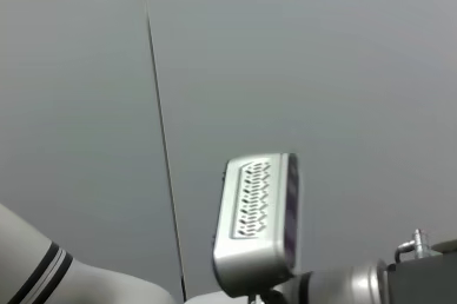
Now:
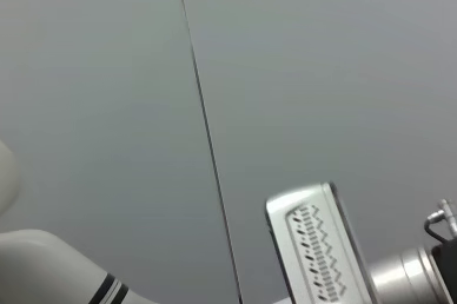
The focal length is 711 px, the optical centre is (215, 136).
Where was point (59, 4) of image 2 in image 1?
out of view
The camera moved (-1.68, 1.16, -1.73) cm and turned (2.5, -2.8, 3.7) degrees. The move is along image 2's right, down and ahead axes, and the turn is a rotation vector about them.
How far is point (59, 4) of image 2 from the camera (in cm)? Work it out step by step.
Same point in image 1: out of view, so can't triangulate
Depth ≈ 85.0 cm
